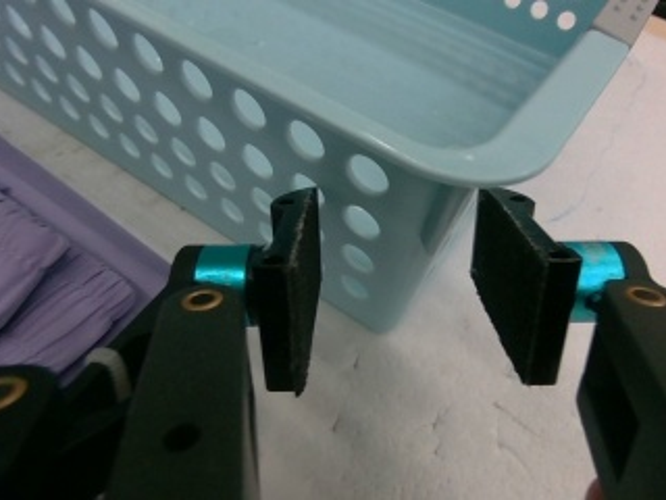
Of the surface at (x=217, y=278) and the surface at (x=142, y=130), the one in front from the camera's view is the surface at (x=217, y=278).
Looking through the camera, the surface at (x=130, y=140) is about 158 millimetres away.
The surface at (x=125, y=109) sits 142 millimetres from the camera.
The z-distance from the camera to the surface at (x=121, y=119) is 150 millimetres.
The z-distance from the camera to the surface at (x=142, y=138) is 149 millimetres.
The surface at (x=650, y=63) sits 246 millimetres from the camera.
